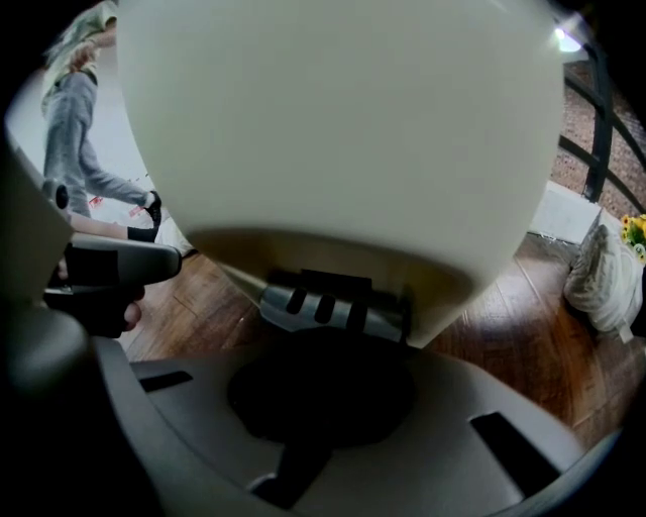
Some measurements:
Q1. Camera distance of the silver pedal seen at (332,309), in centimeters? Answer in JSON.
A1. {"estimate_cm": 11.6}

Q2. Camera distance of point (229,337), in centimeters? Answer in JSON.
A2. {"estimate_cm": 12.5}

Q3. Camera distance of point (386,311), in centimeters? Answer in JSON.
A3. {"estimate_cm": 10.9}

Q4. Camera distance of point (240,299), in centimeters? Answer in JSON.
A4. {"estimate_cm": 16.3}

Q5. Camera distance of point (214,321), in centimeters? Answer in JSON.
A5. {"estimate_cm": 14.2}

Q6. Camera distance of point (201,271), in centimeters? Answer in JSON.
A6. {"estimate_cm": 22.6}

